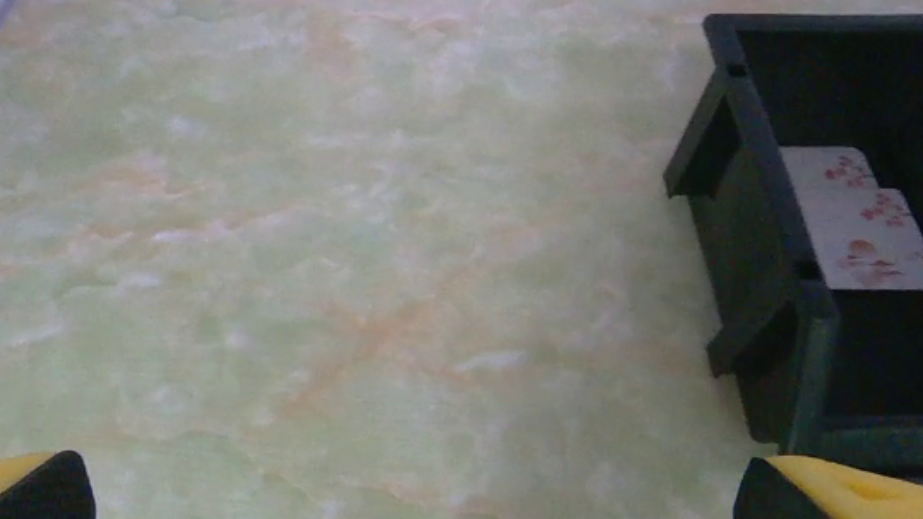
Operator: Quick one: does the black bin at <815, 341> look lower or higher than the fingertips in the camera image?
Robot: Higher
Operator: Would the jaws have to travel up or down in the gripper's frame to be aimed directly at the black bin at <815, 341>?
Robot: Down
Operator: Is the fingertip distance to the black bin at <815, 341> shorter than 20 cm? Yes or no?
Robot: Yes
